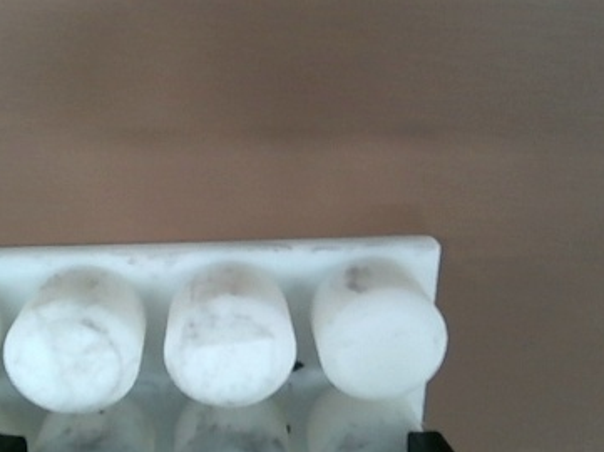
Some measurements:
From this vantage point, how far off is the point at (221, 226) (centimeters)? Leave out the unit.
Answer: 14.5
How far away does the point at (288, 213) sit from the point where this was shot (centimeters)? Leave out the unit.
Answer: 14.6
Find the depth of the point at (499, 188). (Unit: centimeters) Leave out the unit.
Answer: 15.0
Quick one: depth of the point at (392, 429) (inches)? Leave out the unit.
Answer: 5.7
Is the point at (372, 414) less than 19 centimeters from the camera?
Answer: Yes.
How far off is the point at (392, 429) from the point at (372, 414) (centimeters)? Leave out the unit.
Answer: 0.5
